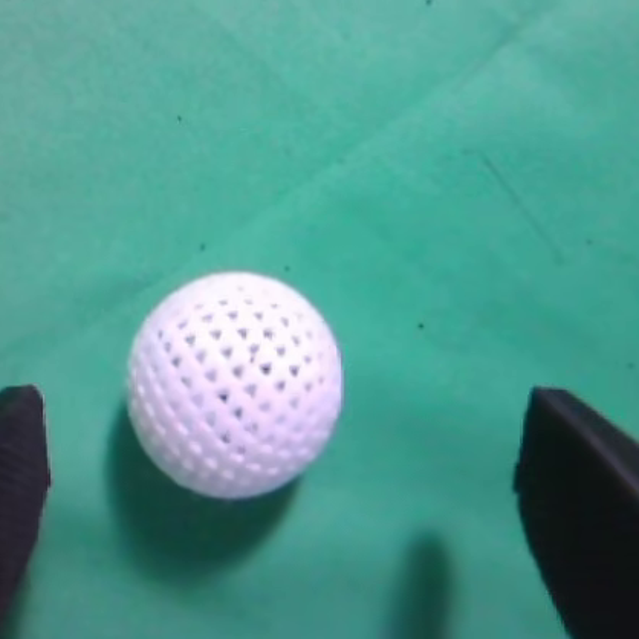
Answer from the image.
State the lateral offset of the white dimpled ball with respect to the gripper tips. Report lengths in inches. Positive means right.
-0.3
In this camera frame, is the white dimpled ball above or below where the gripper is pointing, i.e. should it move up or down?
up
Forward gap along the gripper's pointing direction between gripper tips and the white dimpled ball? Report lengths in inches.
0.2
